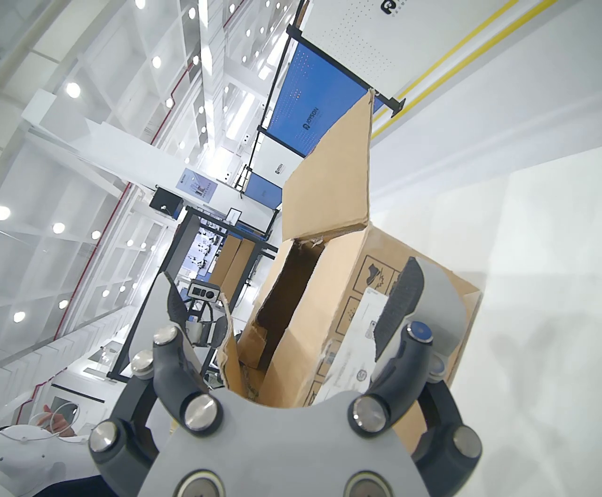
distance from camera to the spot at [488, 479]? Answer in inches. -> I'd say 6.4 inches.
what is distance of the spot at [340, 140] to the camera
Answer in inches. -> I'd say 9.6 inches.
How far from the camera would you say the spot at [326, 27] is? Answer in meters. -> Approximately 1.580 meters.
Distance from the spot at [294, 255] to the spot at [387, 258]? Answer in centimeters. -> 22.0 centimeters
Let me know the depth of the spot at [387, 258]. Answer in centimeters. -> 19.7 centimeters from the camera.
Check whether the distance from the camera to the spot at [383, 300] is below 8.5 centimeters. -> No.
